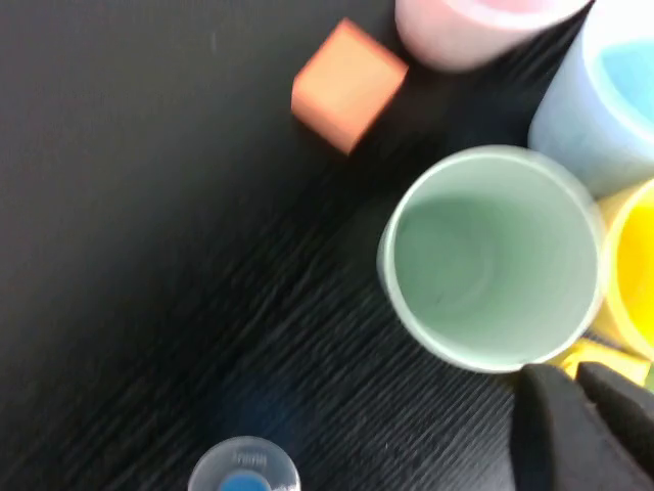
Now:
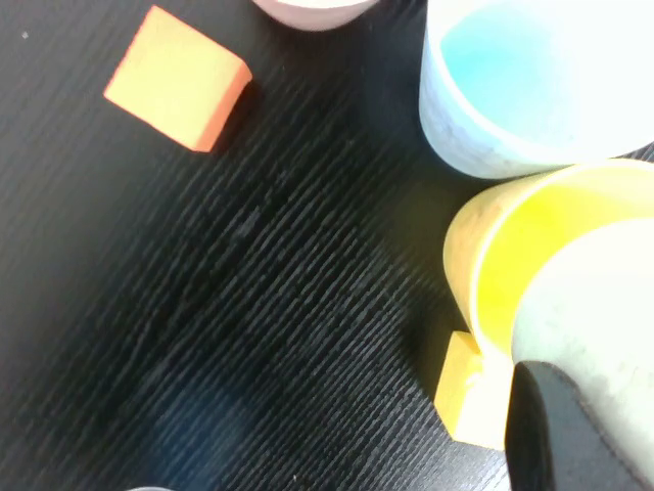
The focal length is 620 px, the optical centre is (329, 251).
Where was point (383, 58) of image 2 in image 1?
[502, 92]
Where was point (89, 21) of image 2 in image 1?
[265, 29]
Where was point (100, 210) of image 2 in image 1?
[249, 184]
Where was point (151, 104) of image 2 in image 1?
[335, 90]
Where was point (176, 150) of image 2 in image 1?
[321, 143]
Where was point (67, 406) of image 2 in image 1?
[192, 353]
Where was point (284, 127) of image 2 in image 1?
[414, 136]
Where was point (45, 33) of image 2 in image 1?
[227, 32]
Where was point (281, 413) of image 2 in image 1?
[381, 385]
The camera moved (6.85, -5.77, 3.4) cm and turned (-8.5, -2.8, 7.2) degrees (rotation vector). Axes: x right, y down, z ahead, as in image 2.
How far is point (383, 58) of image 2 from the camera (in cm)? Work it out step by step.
Same point in image 1: (502, 92)
Lens distortion: small
Corrected for the turn = (502, 92) rotated by (8.5, 2.8, -7.2) degrees = (517, -38)
Parallax in x = 517 - 383 = 134 px
Pixels from centre = 517 - 329 = 188 px
Depth = (focal length * move right - pixels from centre * move ahead) / parallax = (620 * 6.85 - 188 * 3.4) / 134 = (4247 - 639.2) / 134 = 3607.8 / 134 = 26.9 cm
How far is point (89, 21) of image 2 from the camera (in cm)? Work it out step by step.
Same point in image 1: (265, 29)
Lens distortion: small
Corrected for the turn = (265, 29) rotated by (8.5, 2.8, -7.2) degrees = (257, -71)
Parallax in x = 257 - 89 = 168 px
Pixels from centre = 257 - 329 = -72 px
Depth = (focal length * move right - pixels from centre * move ahead) / parallax = (620 * 6.85 - (-72) * 3.4) / 168 = (4247 - (-244.8)) / 168 = 4491.8 / 168 = 26.7 cm
